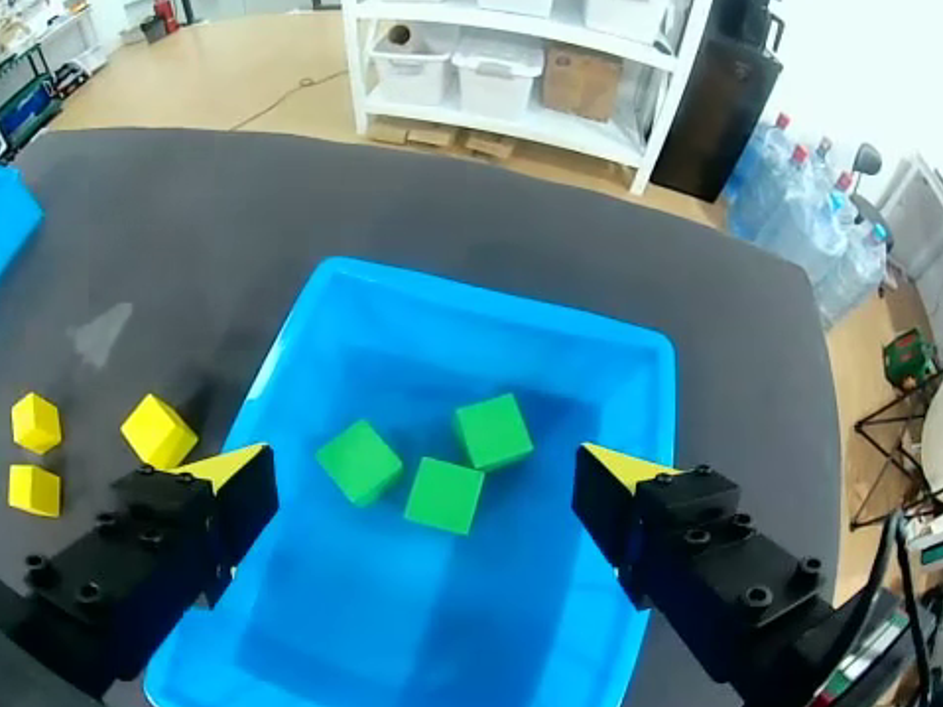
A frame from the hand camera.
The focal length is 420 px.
Operator: Could you tell me the width of the green cubes? (in mm)
Robot: approx. 31 mm
Operator: Please tell me the depth of the green cubes as seen from the camera. (in mm)
Robot: approx. 181 mm
